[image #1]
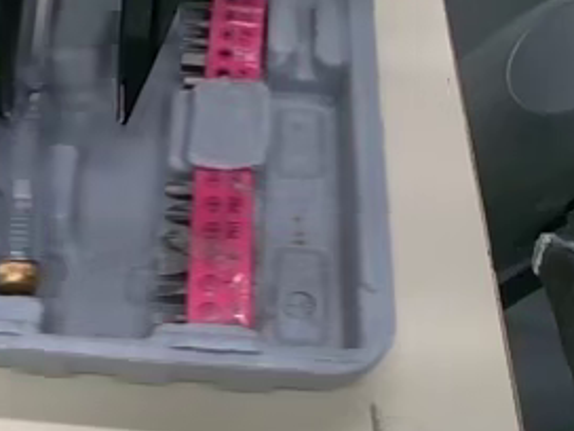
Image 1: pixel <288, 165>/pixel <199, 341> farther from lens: pixel <288, 165>
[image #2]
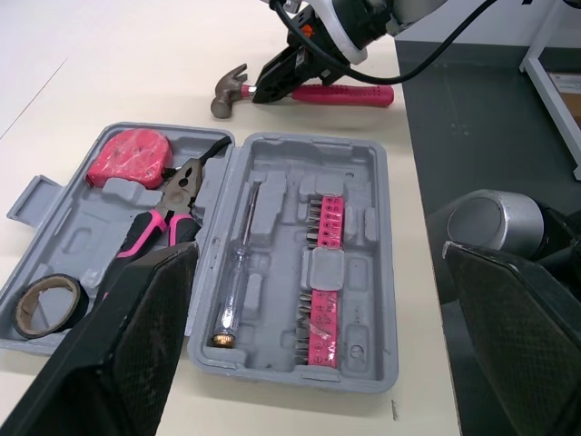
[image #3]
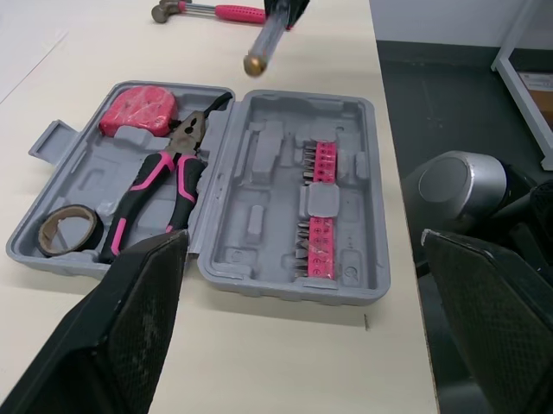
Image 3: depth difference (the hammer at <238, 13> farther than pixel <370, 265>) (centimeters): 21
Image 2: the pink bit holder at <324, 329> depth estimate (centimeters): 21
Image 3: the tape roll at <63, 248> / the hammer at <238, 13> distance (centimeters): 36
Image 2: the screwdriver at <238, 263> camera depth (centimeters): 24
